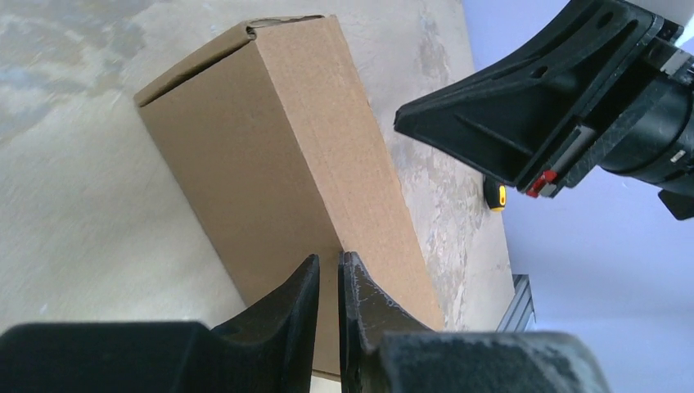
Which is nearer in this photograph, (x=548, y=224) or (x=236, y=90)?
(x=236, y=90)

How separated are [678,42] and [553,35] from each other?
0.05 metres

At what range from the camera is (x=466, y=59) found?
530 millimetres

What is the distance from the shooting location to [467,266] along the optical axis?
1.550 ft

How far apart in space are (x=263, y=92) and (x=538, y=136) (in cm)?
15.2

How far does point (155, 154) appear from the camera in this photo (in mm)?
183

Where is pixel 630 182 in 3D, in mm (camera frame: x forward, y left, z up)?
(520, -416, 26)

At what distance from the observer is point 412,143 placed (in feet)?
1.27

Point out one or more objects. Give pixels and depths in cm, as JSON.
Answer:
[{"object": "table", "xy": [74, 229], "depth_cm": 15.4}, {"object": "paper box", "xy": [278, 164], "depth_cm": 14.5}]

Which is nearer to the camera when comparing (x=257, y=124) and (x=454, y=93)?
(x=257, y=124)

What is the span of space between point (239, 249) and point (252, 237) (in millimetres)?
18

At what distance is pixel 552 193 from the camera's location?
0.660ft

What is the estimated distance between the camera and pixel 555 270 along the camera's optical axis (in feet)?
2.06

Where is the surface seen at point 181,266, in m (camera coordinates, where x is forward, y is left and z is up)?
(0.188, 0.092, -0.036)

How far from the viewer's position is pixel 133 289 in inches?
6.70

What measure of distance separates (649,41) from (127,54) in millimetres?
247

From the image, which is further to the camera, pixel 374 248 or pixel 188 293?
pixel 188 293

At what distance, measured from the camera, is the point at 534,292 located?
66.2cm
